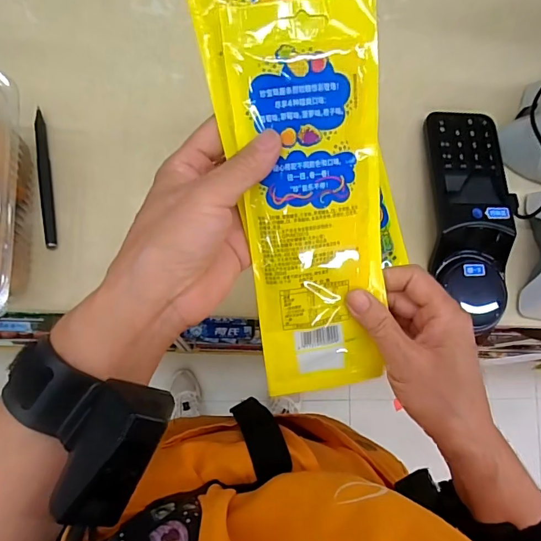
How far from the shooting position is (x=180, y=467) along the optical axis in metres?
0.338

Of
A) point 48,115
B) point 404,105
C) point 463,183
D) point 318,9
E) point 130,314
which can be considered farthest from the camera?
point 463,183

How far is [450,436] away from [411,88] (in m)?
0.365

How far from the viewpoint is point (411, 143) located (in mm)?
457

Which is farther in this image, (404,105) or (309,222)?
(404,105)

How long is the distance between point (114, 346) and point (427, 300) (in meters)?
0.194

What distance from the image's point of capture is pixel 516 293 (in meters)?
0.432

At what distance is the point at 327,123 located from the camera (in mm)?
261

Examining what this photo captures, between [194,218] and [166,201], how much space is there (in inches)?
0.76

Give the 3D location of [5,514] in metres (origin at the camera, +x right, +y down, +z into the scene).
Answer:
(-0.127, 0.118, 0.205)

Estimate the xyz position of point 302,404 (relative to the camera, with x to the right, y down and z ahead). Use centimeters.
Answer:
(9.0, 37.9, 120.3)

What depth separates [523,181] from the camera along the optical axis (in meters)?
0.468

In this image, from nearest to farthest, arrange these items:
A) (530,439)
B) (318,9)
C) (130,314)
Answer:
(130,314)
(318,9)
(530,439)

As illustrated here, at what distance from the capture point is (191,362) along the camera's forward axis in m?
1.212

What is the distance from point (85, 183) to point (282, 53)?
0.245 meters

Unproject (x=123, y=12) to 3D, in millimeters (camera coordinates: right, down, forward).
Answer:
(-140, -246, 450)

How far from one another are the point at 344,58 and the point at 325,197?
0.076 meters

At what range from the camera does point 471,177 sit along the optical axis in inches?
20.29

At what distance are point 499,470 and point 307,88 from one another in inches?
9.97

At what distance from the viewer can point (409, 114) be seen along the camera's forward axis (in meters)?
0.463

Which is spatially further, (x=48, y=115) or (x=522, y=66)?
(x=522, y=66)

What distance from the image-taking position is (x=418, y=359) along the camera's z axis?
0.270 m
